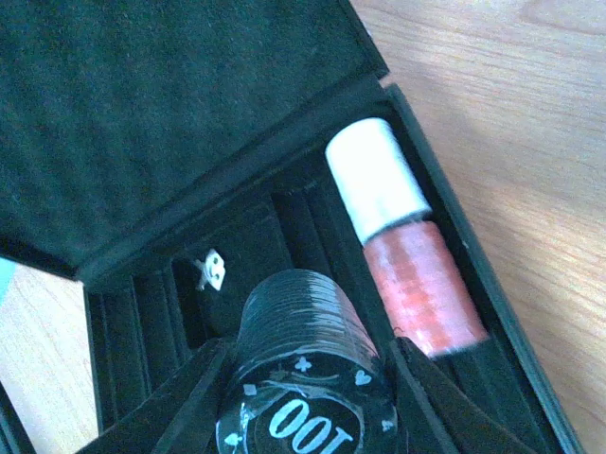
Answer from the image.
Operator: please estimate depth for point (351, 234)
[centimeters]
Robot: 20.9 centimetres.
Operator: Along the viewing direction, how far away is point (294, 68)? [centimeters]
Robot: About 19.2 centimetres.
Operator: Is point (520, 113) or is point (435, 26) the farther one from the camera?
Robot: point (435, 26)
